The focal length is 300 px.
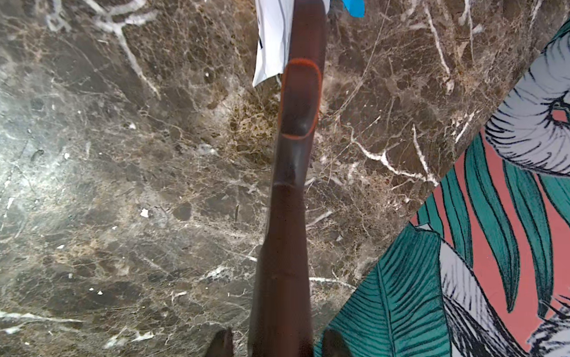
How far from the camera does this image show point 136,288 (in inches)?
10.30

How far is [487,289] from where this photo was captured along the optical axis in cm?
39.1

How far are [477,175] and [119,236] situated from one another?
18.58 inches

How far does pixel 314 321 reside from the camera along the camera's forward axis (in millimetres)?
415

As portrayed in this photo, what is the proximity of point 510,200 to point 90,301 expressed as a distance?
500mm

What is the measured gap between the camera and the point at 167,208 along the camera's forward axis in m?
0.242

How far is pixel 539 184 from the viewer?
1.305 feet

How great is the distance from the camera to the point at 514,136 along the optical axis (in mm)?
439

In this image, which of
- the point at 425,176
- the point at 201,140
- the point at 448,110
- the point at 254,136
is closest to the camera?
the point at 201,140

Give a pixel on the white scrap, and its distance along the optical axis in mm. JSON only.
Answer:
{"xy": [273, 25], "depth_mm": 211}

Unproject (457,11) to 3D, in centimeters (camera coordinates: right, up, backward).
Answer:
(16.5, 15.0, -29.3)

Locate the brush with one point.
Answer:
[298, 121]

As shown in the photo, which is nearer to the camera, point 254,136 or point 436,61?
point 254,136

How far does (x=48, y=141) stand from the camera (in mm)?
184

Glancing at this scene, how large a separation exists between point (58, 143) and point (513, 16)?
44.2 centimetres

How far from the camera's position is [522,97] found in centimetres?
45.1

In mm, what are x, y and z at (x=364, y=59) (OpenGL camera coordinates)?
(70, 99, -267)

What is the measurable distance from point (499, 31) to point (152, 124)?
36.6cm

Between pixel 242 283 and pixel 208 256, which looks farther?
pixel 242 283
